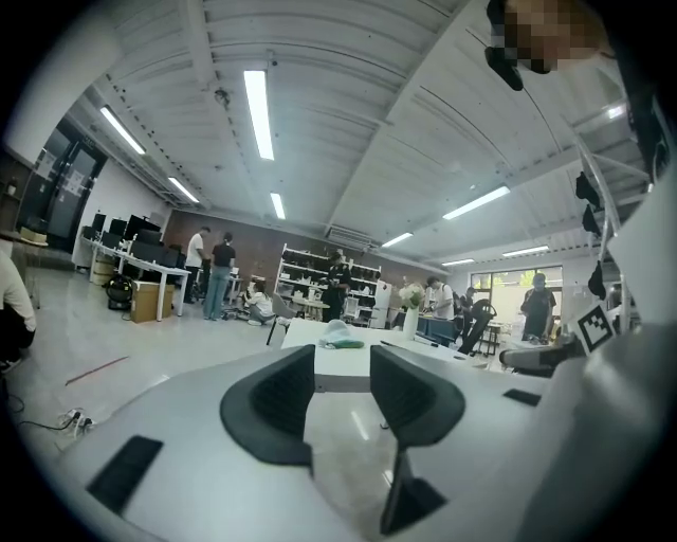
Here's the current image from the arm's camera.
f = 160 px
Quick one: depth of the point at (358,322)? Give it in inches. Roughly 179.5 inches.
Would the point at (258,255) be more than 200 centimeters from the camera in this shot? Yes.
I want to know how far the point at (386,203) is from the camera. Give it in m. Roughly 3.088 meters.
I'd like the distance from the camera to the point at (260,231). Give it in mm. Roughly 4573 millimeters.
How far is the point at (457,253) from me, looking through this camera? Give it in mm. Roughly 4508 millimeters.
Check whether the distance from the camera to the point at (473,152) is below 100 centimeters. No.
